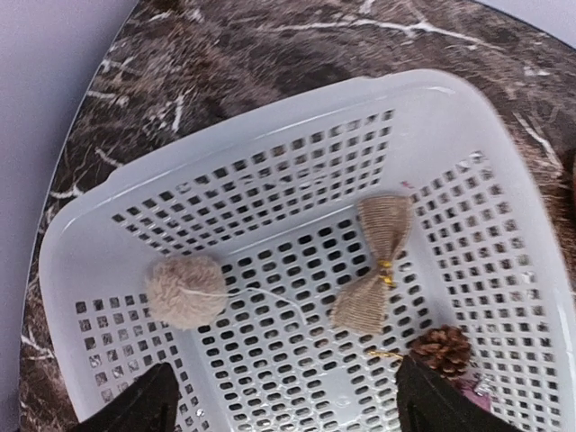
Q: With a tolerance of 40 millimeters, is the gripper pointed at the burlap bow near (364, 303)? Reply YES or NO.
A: NO
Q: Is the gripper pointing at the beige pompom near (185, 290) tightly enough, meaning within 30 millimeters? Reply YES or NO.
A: NO
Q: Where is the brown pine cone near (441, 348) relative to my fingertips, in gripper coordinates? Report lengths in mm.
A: 104 millimeters to the right, 63 millimeters down, 61 millimeters forward
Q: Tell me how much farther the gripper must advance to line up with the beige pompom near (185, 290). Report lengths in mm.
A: 89 millimeters
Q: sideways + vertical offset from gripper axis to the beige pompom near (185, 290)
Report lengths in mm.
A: 63 millimeters to the left, 31 millimeters down
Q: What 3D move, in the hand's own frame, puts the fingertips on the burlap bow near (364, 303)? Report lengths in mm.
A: 56 millimeters to the right, 51 millimeters down, 100 millimeters forward
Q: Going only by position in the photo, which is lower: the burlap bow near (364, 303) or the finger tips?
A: the finger tips
